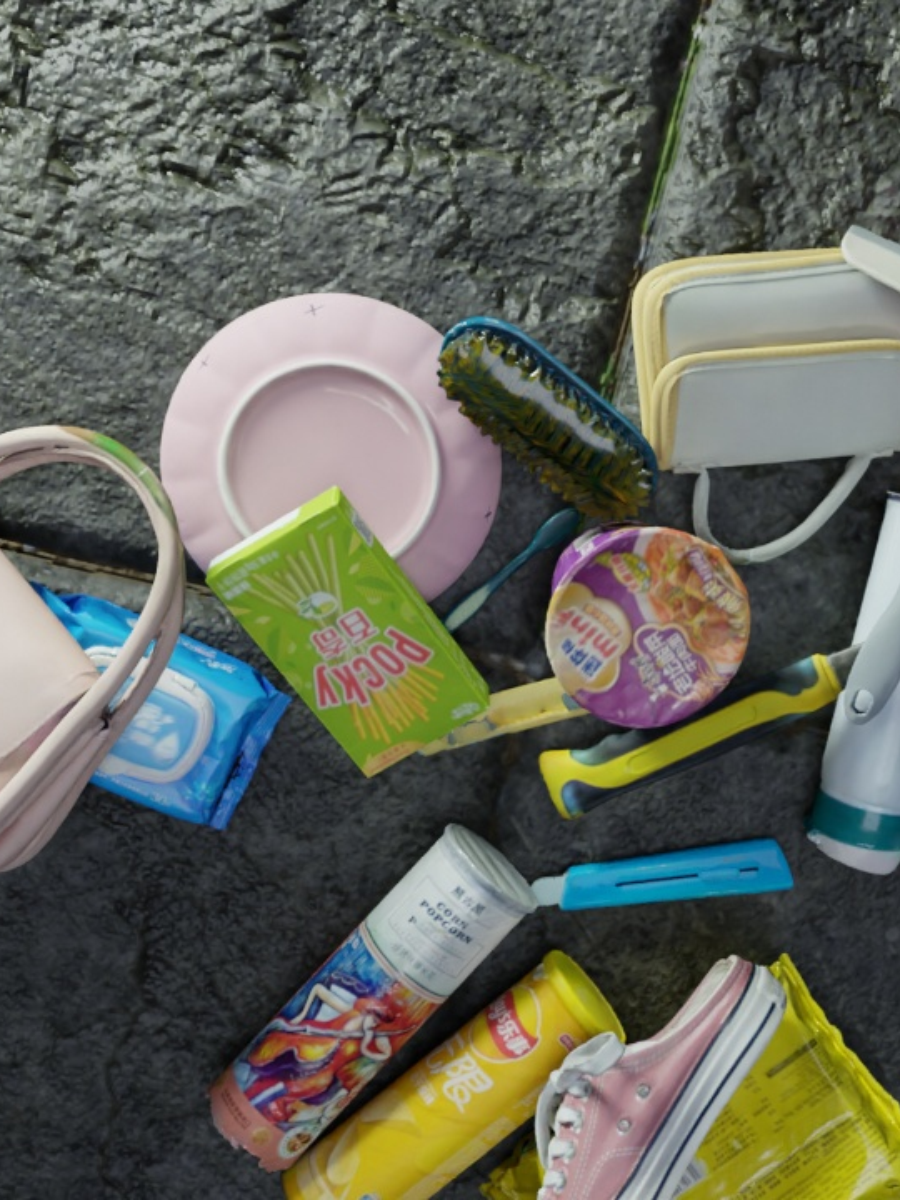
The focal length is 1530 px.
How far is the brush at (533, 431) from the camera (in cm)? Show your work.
Opposite edges: (446, 332), (647, 504)
Physical size parallel to the image plane ≈ 14.8 cm
Size in pixels = sqrt((647 - 446)^2 + (504 - 332)^2) = 265 px
Distance from the camera = focal length * physical size / size in pixels = 1530 * 14.8 / 265 = 85.4 cm
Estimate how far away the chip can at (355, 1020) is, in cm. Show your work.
Opposite edges: (502, 853), (228, 1142)
Physical size parallel to the image plane ≈ 23.4 cm
Size in pixels = sqrt((502 - 228)^2 + (1142 - 853)^2) = 398 px
Distance from the camera = focal length * physical size / size in pixels = 1530 * 23.4 / 398 = 90.0 cm
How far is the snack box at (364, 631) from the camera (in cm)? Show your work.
Opposite edges: (268, 524), (435, 741)
Physical size parallel to the image plane ≈ 15.3 cm
Size in pixels = sqrt((435 - 268)^2 + (741 - 524)^2) = 274 px
Distance from the camera = focal length * physical size / size in pixels = 1530 * 15.3 / 274 = 85.4 cm
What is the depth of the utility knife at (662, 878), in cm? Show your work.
Opposite edges: (531, 886), (787, 863)
Physical size parallel to the image plane ≈ 15.8 cm
Size in pixels = sqrt((787 - 531)^2 + (886 - 863)^2) = 257 px
Distance from the camera = focal length * physical size / size in pixels = 1530 * 15.8 / 257 = 94.1 cm
